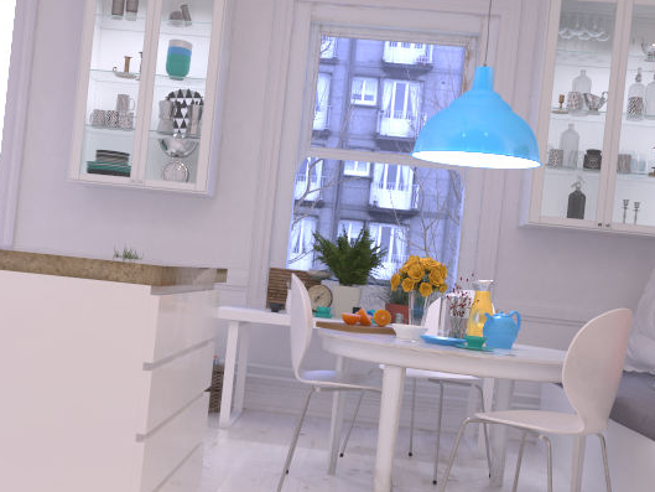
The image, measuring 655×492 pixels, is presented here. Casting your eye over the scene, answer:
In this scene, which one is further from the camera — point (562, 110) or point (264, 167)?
point (264, 167)

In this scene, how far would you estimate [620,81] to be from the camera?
619 cm

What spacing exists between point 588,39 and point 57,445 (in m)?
4.63

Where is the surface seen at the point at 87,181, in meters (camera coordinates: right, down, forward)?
(-1.39, -0.37, 6.28)

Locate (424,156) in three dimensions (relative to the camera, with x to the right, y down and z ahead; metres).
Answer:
(0.43, -0.40, 5.03)

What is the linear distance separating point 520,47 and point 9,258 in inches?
188

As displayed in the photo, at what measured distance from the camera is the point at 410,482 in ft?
15.5

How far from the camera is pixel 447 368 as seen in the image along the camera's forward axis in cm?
392

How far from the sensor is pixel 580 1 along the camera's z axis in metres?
6.21

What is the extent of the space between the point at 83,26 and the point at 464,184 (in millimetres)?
2444

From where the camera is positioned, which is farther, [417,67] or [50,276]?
[417,67]

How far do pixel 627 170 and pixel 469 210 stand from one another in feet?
3.06

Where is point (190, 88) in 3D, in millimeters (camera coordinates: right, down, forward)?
(-789, -902, 6265)

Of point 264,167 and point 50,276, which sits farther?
point 264,167

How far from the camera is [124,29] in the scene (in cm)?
629

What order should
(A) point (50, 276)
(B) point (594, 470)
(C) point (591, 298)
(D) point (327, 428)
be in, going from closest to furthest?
(A) point (50, 276)
(B) point (594, 470)
(D) point (327, 428)
(C) point (591, 298)

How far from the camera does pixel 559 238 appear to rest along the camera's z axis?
6577 mm

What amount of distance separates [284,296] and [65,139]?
1.71 meters

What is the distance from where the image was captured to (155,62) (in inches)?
247

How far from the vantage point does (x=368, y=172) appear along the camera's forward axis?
392 inches

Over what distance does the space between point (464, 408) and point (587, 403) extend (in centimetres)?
307

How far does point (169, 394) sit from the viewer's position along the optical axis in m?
2.60

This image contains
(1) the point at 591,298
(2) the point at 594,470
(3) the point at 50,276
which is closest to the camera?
(3) the point at 50,276
